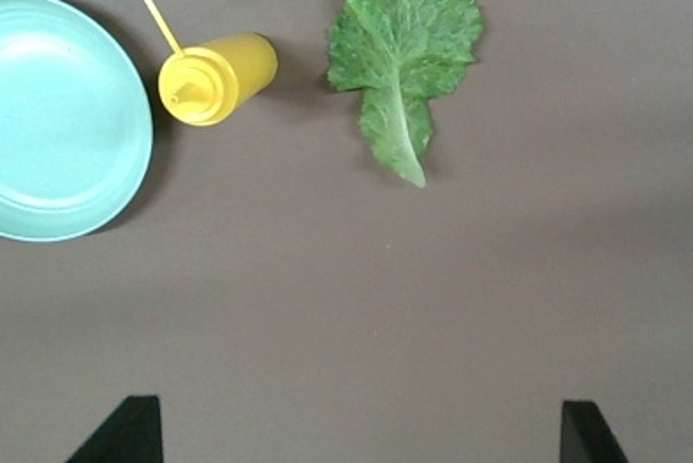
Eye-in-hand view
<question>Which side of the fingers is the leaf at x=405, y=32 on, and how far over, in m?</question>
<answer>0.009 m to the right</answer>
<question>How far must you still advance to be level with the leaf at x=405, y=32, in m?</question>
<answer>0.374 m</answer>
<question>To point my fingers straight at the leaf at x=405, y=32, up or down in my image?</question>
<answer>up</answer>
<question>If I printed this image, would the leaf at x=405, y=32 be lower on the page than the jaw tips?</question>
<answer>no</answer>
